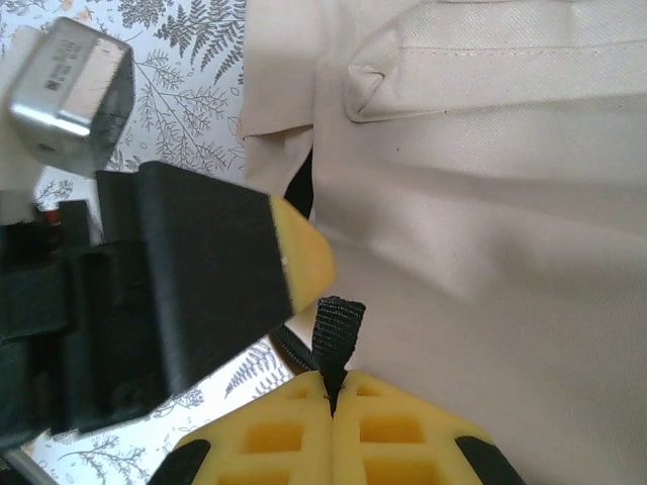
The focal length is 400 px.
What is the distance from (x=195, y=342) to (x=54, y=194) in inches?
13.03

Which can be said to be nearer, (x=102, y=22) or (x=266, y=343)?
(x=266, y=343)

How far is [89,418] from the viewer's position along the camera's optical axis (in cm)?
8.9

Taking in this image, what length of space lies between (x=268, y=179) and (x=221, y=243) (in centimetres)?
11.4

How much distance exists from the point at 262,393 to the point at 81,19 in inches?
14.55

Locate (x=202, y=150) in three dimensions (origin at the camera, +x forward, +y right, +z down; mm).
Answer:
(298, -94, -70)

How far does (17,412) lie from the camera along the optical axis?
0.08 meters

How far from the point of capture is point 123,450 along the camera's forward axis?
29.1 cm

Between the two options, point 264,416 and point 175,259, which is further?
point 175,259

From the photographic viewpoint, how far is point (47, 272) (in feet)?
0.29

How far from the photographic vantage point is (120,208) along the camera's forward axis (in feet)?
0.34

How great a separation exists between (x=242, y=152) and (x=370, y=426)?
9.70 inches

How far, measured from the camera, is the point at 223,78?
0.30 metres

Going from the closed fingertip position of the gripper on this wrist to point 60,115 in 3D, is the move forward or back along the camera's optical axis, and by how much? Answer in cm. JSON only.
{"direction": "forward", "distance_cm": 3.3}

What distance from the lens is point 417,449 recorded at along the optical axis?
6.1 centimetres

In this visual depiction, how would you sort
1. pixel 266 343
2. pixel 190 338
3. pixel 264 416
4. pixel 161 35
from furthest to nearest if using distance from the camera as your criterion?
1. pixel 161 35
2. pixel 266 343
3. pixel 190 338
4. pixel 264 416

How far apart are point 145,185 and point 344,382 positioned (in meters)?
0.07

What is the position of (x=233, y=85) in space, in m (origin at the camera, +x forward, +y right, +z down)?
(0.295, -0.070, -0.118)

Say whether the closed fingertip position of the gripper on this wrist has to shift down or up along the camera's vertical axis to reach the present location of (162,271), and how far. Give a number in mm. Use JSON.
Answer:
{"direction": "up", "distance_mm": 28}

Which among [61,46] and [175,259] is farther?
[61,46]

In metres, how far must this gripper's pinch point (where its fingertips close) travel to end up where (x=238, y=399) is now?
0.20

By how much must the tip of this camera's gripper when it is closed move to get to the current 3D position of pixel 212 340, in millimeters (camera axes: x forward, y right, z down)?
(6, -30, -11)

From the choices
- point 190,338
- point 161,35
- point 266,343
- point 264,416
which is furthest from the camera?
point 161,35

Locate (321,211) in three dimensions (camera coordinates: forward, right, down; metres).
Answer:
(0.215, -0.002, -0.017)

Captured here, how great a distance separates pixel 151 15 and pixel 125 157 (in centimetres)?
12.4

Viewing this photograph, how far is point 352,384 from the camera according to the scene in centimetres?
8.3

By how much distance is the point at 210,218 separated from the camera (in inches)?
4.22
